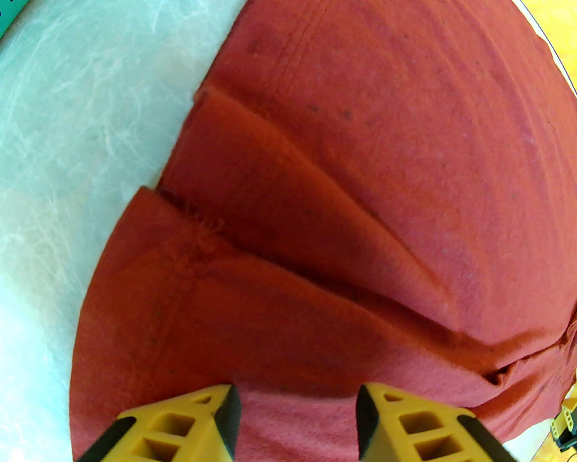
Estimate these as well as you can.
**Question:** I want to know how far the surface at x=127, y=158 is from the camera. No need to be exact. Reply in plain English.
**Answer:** Its depth is about 0.07 m.

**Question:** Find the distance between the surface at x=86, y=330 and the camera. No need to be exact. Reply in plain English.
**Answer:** I'd say 0.07 m.

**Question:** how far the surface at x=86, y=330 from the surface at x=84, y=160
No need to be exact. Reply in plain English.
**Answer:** Just about 0.05 m.

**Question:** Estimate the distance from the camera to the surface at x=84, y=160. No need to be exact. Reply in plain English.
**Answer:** 0.07 m or so.

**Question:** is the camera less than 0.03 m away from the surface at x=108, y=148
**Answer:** No

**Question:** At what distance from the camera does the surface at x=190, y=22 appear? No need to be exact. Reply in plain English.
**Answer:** Estimated at 0.07 m.

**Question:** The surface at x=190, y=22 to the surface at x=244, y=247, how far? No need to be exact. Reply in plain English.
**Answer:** My estimate is 0.08 m.

